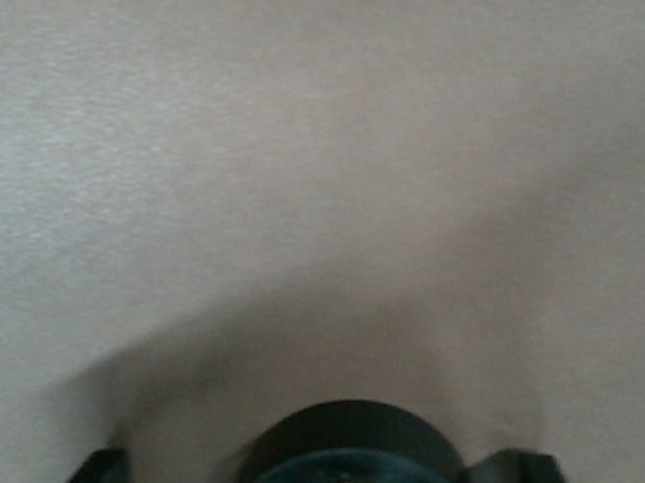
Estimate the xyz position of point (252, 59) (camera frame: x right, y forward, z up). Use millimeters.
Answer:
(-12, 127, 32)

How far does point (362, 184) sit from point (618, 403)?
6.9cm

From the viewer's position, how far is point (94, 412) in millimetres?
149

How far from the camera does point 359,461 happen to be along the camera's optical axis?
130 millimetres

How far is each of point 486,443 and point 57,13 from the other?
116mm

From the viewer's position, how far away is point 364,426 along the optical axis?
0.448 ft

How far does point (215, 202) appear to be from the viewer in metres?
0.135

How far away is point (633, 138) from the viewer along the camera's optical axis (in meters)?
0.127

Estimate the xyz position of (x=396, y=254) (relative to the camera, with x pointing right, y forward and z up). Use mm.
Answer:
(14, 136, -2)

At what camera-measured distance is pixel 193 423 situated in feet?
0.487

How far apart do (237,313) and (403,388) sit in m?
0.037

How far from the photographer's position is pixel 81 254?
0.458 ft

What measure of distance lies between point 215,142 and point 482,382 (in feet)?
0.232

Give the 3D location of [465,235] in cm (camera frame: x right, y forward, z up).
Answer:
(2.7, 13.4, 0.1)

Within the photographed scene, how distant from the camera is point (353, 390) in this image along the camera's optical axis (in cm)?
14.5

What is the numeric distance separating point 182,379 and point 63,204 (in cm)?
4.1

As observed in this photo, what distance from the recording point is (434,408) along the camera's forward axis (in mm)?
145

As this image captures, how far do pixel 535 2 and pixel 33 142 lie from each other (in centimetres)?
9.4

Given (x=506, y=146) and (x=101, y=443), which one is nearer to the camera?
(x=506, y=146)
